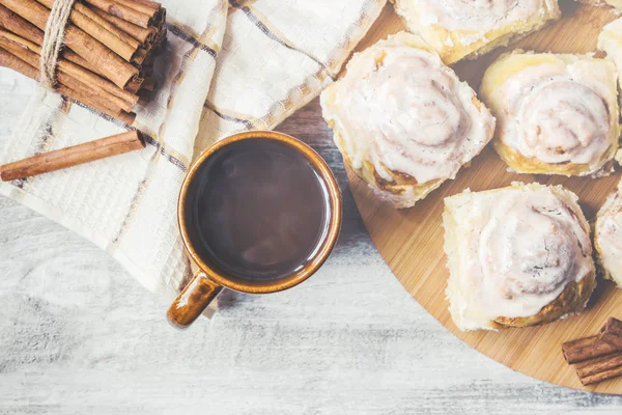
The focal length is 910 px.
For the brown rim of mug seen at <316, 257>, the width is 9 centimetres.
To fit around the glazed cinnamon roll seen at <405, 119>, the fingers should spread 9 centimetres.
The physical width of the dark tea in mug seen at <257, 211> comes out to 8 centimetres.
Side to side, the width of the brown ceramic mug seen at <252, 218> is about 9 centimetres.
